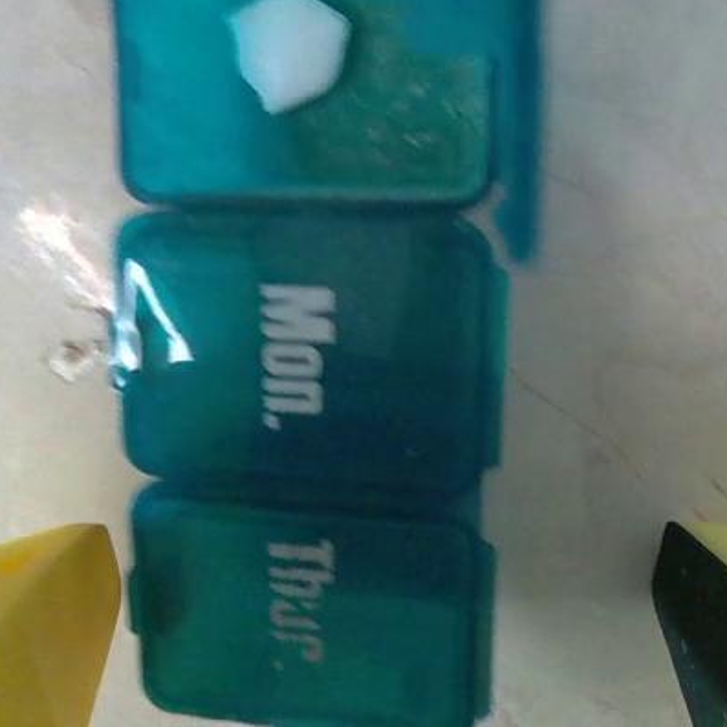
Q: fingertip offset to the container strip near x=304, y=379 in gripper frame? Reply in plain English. 10 mm left, 24 mm up and 6 mm forward, relative to the hand.
